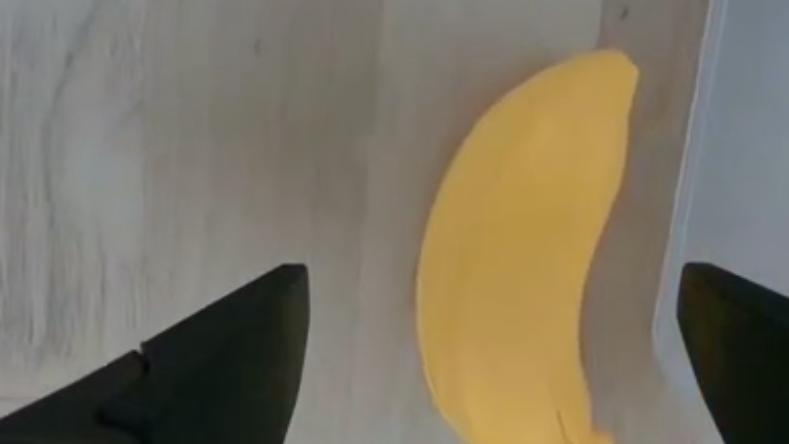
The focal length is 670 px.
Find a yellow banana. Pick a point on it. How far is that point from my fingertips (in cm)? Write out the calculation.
Where the fingertips would meet: at (502, 299), depth ≈ 11.0 cm
Yellow banana: at (533, 177), depth ≈ 12.2 cm
Forward = object depth − fingertip depth = 12.2 − 11.0 = 1.2 cm
Right of the fingertips ≈ 0.7 cm
Down from the fingertips ≈ -2.0 cm
Total distance = √(forward² + right² + down²) = √(1.2² + 0.7² + (-2.0)²) = 2.4 cm
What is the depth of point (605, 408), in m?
0.17
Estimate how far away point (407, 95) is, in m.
0.14
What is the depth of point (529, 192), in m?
0.12
